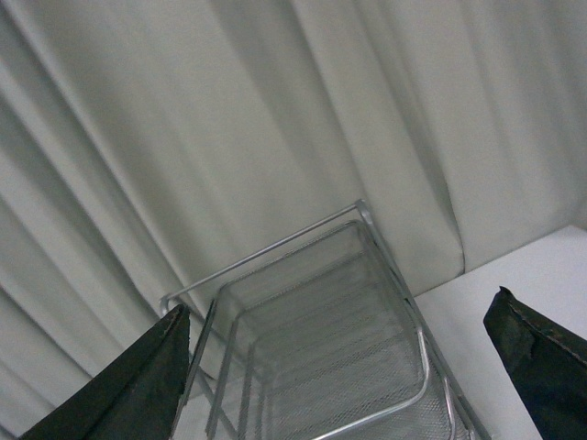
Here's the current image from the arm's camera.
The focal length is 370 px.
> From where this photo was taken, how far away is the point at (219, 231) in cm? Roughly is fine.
58
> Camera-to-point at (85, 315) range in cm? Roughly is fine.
62
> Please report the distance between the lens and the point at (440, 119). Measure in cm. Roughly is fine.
51
